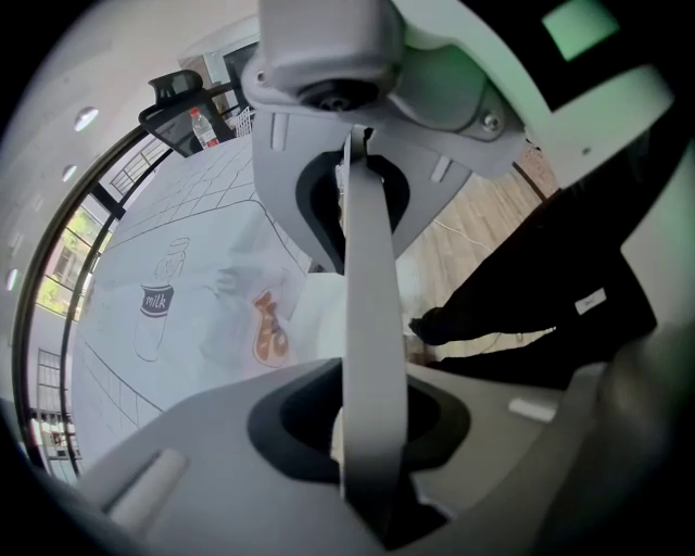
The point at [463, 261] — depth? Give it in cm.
Roughly 104.8 cm.

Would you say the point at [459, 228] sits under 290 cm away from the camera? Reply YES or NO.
YES

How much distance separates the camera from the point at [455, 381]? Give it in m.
The depth is 0.061 m.

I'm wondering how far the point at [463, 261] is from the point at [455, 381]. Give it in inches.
Close to 49.4 in.

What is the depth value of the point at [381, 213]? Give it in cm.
Maybe 8.6 cm.

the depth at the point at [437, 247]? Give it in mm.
1101 mm from the camera.

